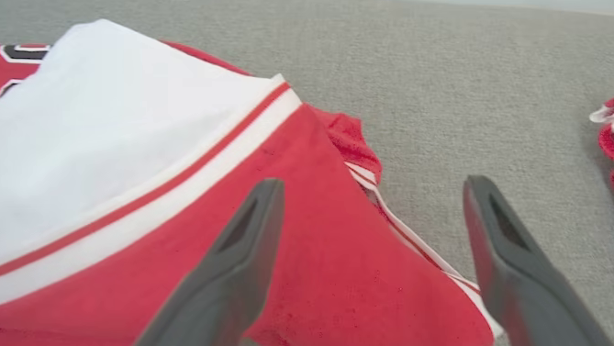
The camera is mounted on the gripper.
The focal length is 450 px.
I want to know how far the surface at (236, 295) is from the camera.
85 mm

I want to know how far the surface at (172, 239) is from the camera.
183 mm

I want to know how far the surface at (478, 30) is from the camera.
352 mm

